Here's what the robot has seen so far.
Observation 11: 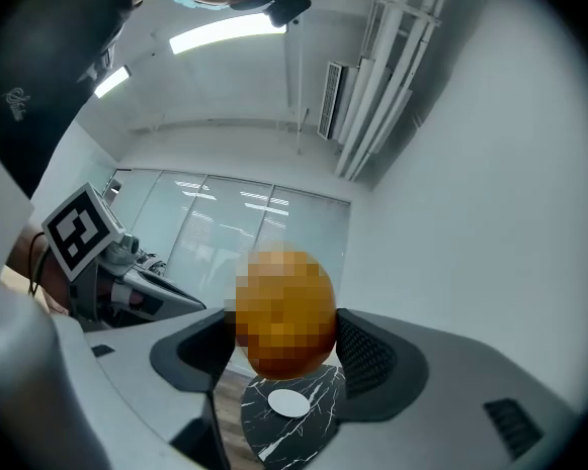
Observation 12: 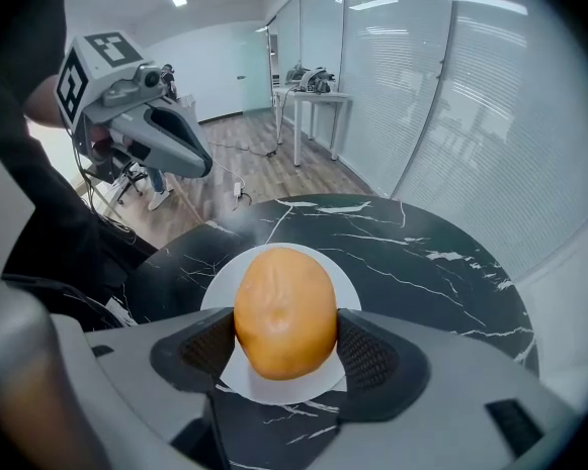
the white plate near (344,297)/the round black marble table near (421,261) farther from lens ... round black marble table
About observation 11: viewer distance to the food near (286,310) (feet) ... 0.2
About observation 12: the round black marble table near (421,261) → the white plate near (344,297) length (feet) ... 0.4
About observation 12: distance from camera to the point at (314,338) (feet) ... 0.2
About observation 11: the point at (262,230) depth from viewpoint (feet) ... 6.0
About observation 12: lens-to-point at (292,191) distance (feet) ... 4.6
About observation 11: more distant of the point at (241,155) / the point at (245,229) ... point at (241,155)
